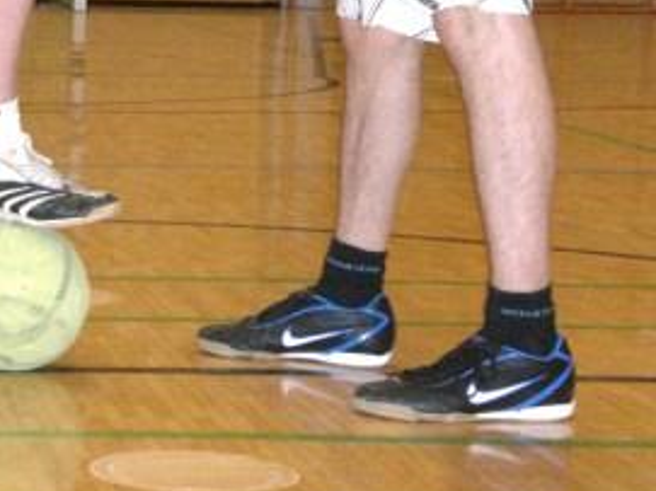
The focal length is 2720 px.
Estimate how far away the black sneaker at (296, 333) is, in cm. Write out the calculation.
Opposite edges: (200, 329), (394, 345)
True size parallel to the image plane ~ 28.9 cm
Size in pixels = sqrt((394 - 200)**2 + (345 - 329)**2) = 195 px
Depth = focal length * true size / size in pixels = 2720 * 28.9 / 195 = 403.1 cm
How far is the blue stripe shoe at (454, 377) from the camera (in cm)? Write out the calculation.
Opposite edges: (358, 386), (575, 385)
True size parallel to the image plane ~ 29.0 cm
Size in pixels = sqrt((575 - 358)**2 + (386 - 385)**2) = 217 px
Depth = focal length * true size / size in pixels = 2720 * 29.0 / 217 = 363.5 cm
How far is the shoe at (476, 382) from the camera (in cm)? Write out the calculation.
Opposite edges: (356, 389), (575, 388)
True size parallel to the image plane ~ 29.2 cm
Size in pixels = sqrt((575 - 356)**2 + (389 - 388)**2) = 219 px
Depth = focal length * true size / size in pixels = 2720 * 29.2 / 219 = 362.7 cm
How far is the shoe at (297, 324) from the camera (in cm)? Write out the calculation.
Opposite edges: (199, 330), (394, 347)
True size parallel to the image plane ~ 29.1 cm
Size in pixels = sqrt((394 - 199)**2 + (347 - 330)**2) = 196 px
Depth = focal length * true size / size in pixels = 2720 * 29.1 / 196 = 403.8 cm
